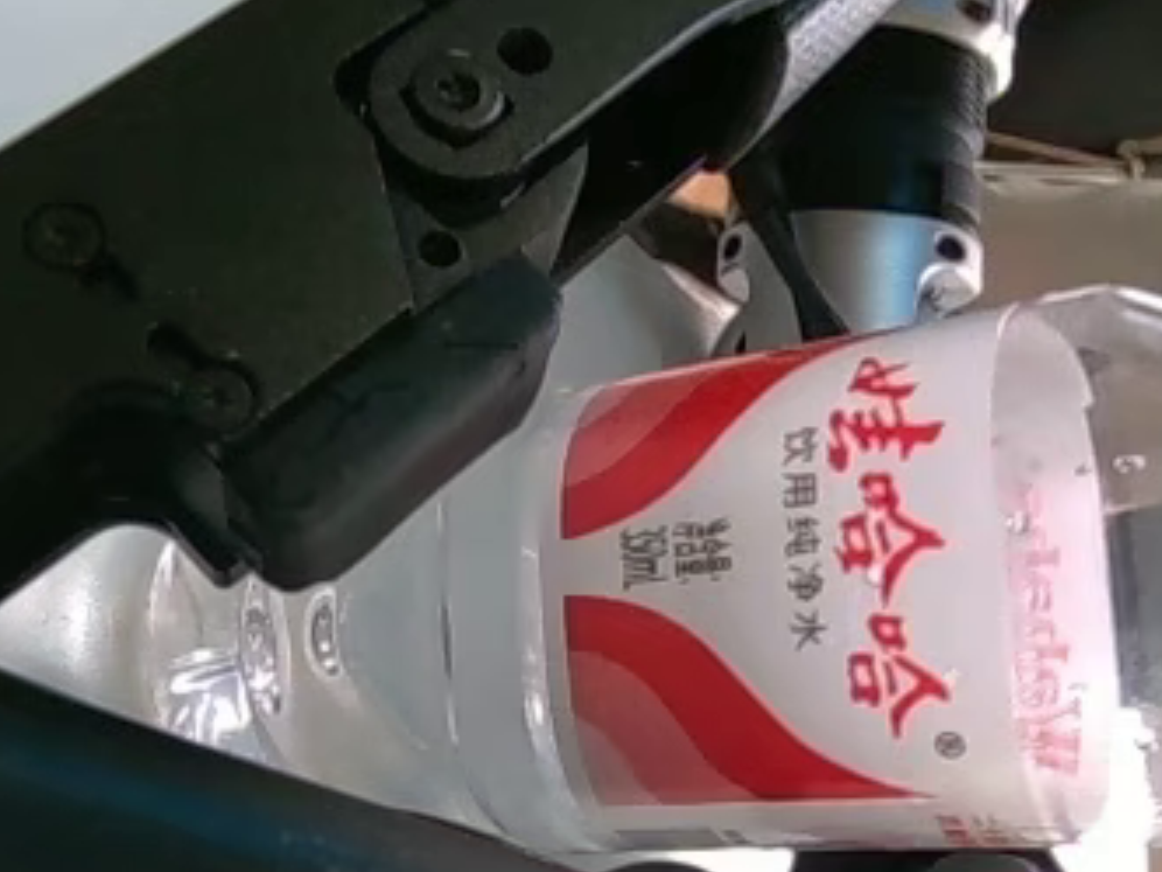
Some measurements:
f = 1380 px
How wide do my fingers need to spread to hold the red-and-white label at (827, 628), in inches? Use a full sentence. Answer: A gripper closing on the red-and-white label at (827, 628) needs an opening of about 2.1 in.
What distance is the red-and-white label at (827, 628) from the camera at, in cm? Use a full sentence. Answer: From where the picture was taken, the red-and-white label at (827, 628) is about 12.4 cm away.
